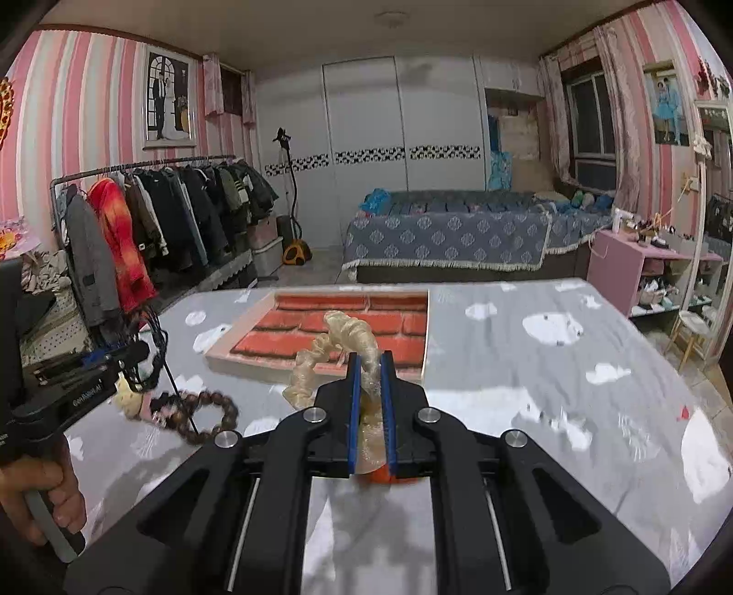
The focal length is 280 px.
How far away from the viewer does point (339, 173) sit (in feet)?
11.105

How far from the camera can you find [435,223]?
1.557 m

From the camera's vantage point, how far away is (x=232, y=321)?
0.539m

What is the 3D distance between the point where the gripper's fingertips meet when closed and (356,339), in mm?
18

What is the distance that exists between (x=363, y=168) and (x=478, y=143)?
1.510 m

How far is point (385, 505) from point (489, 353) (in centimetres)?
25.6

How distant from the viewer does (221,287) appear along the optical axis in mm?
2157

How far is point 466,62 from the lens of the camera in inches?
99.16

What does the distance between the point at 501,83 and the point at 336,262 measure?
316.8 cm

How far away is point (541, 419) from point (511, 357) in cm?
11.6

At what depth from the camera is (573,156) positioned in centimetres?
248.1

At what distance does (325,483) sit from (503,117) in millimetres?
4043

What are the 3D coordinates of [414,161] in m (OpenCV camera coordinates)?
(0.597, -1.619, 3.225)

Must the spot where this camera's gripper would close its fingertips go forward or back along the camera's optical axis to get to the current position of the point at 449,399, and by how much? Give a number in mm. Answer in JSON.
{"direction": "forward", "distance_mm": 177}

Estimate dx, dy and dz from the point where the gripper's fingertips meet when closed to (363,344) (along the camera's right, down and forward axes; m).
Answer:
(-0.002, -0.010, 0.007)

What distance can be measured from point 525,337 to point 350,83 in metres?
3.670

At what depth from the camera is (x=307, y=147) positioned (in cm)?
326.9

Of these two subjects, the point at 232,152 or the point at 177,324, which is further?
the point at 232,152

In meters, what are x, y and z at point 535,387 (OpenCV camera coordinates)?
(0.207, 0.118, 0.288)

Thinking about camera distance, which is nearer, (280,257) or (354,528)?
(354,528)

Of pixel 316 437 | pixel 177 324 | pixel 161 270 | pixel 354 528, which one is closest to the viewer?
pixel 316 437

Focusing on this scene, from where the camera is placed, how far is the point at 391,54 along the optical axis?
8.542ft

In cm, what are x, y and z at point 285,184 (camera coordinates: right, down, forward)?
(-107.7, -143.3, 348.4)

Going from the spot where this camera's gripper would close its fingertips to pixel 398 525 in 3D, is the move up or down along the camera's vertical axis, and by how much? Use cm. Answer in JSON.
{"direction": "down", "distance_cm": 15.6}

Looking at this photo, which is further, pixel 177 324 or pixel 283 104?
pixel 283 104

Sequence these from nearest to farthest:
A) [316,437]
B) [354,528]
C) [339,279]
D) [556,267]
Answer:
[316,437]
[354,528]
[556,267]
[339,279]

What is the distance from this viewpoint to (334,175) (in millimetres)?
3396
